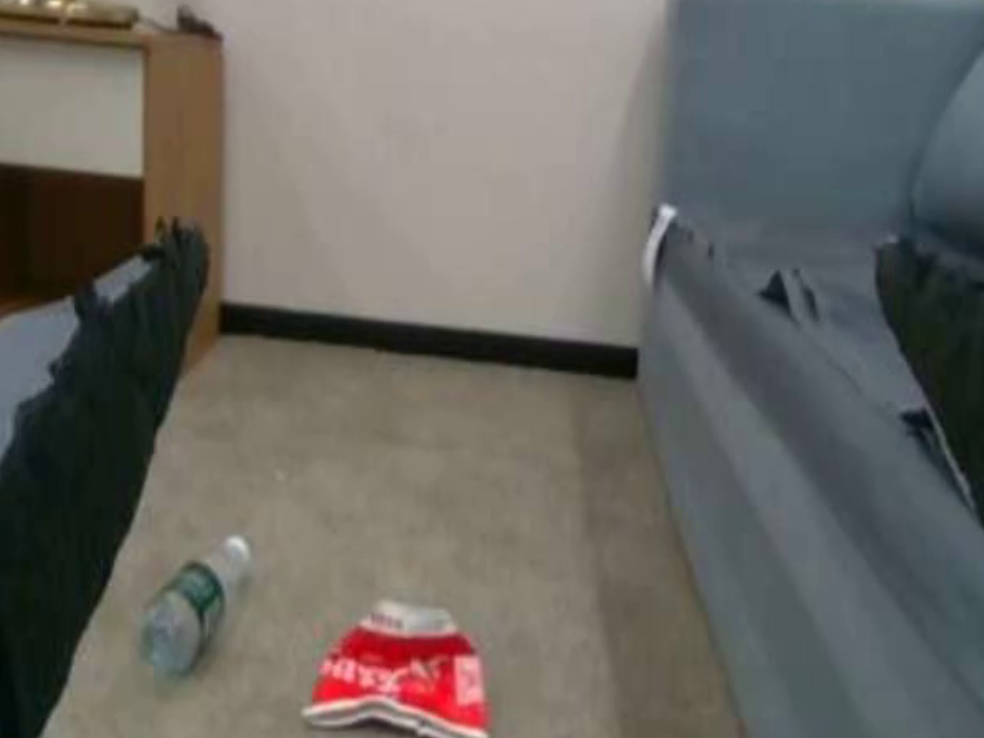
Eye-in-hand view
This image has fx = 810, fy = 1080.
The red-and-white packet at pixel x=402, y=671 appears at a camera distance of 776 mm.
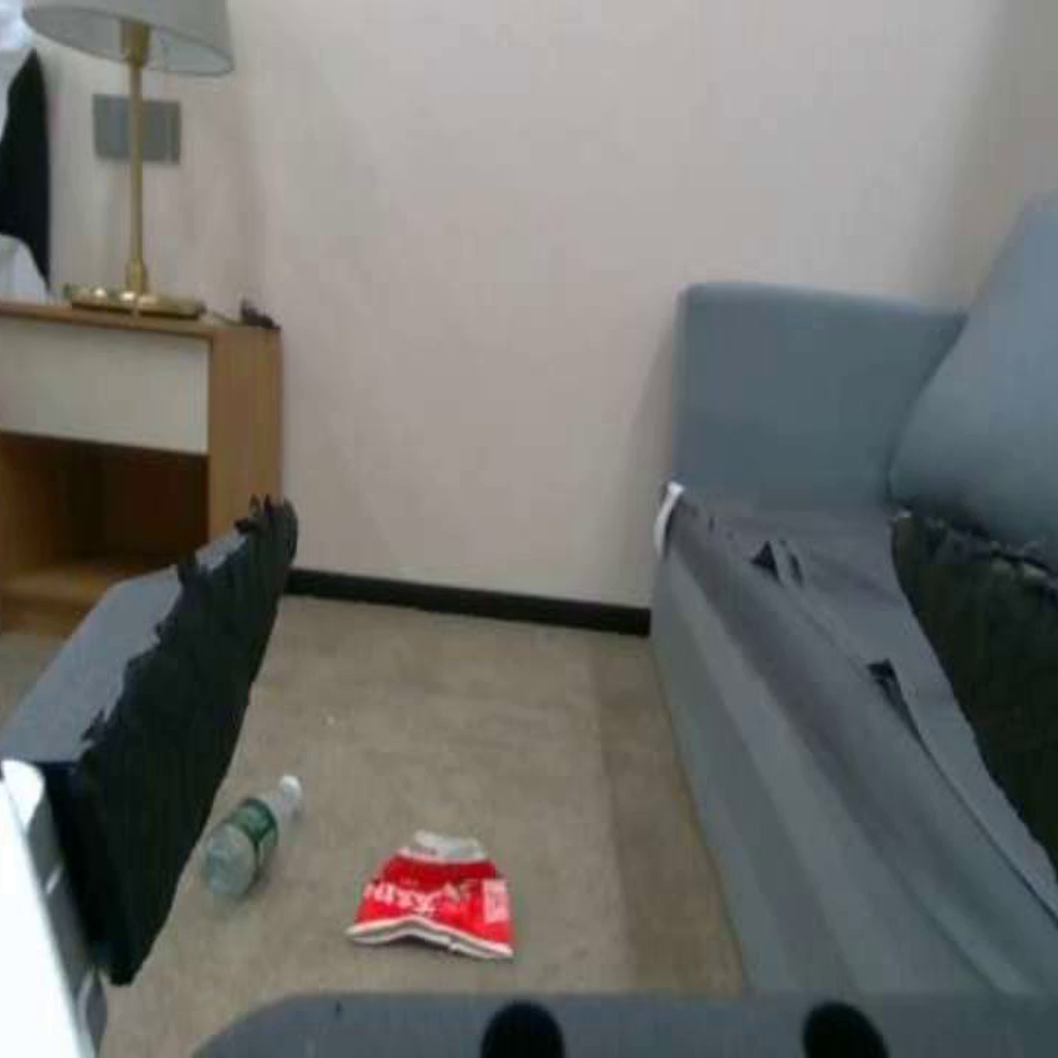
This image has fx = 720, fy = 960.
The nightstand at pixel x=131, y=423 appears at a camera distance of 1220 mm.
